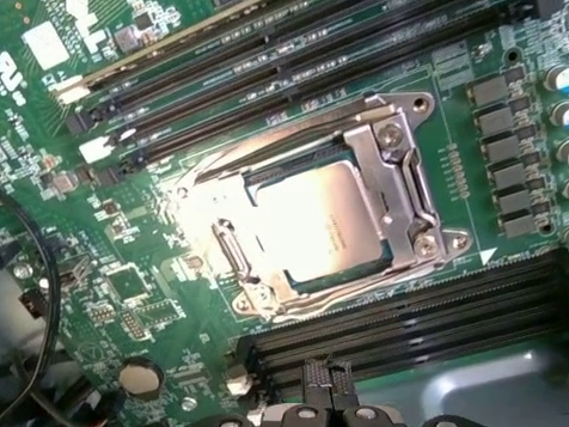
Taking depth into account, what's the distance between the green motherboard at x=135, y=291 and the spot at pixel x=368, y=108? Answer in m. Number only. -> 0.127
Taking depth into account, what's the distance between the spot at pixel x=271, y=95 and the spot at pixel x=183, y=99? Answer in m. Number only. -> 0.032
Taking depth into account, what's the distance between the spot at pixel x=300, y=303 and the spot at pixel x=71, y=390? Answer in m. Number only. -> 0.144
